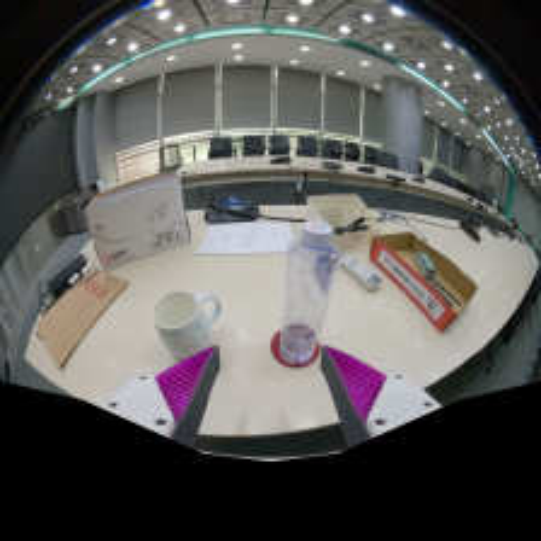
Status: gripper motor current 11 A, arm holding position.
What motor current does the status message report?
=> The reported gripper motor current is 11 A.
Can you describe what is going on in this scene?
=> A gripper is positioned over a pale table in a large meeting room, with various items spread out in front of it. There are boxes, papers, drinkware and some cables on the table. Dark chairs and another long table can be seen further back, under a ceiling full of lights.
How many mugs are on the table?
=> There is one mug on the table.
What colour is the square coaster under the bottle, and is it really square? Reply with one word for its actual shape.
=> Round
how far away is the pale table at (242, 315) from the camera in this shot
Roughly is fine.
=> 0.4 meters
